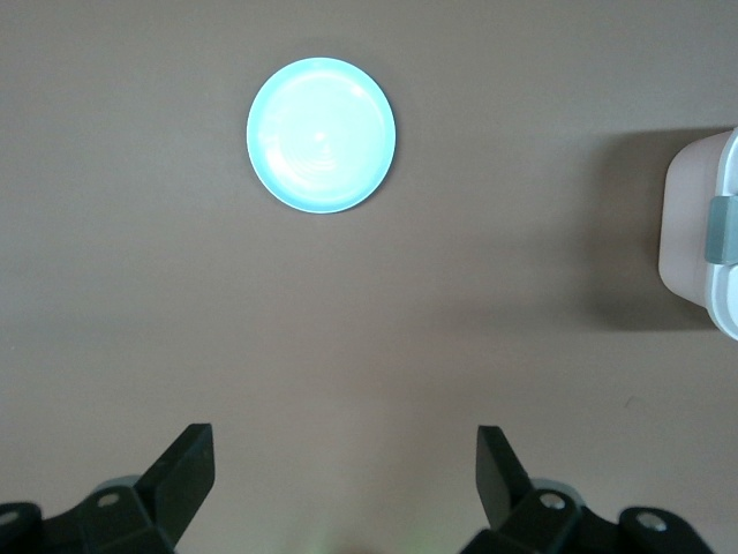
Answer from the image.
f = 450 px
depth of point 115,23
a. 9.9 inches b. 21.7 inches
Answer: b.
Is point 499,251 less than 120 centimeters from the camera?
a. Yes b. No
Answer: a.
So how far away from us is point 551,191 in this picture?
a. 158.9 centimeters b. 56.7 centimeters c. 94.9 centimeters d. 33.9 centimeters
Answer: b.
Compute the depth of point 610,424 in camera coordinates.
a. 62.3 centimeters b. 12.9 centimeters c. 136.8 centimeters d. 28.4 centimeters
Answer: a.
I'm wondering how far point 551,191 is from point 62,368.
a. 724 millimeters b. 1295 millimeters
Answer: a.
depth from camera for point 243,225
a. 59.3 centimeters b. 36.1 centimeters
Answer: a.
